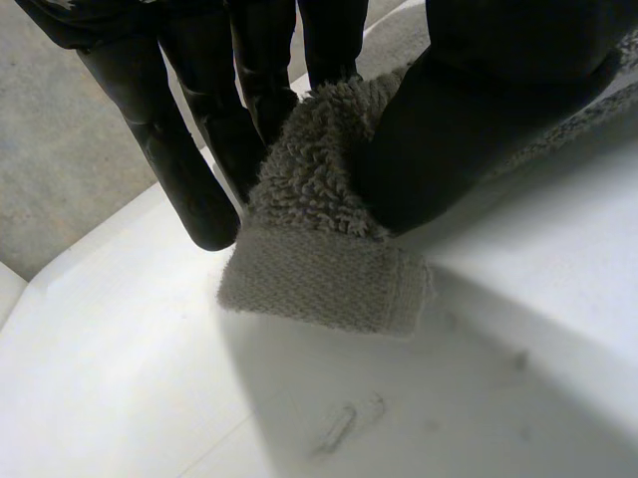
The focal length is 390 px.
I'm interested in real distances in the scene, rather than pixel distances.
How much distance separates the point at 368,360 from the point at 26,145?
0.600 m

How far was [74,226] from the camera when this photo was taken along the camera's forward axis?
579mm

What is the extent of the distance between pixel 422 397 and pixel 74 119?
0.607 m

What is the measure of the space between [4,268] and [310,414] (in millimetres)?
605

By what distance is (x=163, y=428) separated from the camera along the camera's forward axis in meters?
0.156

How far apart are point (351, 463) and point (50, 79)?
61.6cm

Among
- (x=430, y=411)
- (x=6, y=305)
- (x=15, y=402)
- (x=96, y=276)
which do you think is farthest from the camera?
(x=6, y=305)

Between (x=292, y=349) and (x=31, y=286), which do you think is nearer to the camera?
(x=292, y=349)

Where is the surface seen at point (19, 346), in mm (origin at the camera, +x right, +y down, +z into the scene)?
(-264, 91, 341)

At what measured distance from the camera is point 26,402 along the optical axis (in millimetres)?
245

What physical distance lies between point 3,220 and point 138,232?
0.298 m

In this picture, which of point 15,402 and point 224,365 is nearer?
point 224,365

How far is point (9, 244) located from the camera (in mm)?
553

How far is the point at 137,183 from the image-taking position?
59.6cm

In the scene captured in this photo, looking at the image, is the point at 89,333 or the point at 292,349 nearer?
the point at 292,349

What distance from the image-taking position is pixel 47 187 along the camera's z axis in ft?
1.810

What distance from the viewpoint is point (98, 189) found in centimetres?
57.8

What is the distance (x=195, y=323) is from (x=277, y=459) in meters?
0.102

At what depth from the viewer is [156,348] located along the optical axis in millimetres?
207

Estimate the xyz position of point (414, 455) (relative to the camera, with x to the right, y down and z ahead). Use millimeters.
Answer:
(24, 55, 100)

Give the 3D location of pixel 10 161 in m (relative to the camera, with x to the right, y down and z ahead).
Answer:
(-0.419, -0.109, 0.525)

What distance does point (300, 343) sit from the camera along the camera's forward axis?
0.151m

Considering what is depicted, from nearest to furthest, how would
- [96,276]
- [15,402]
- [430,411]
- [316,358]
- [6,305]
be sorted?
[430,411] < [316,358] < [15,402] < [96,276] < [6,305]
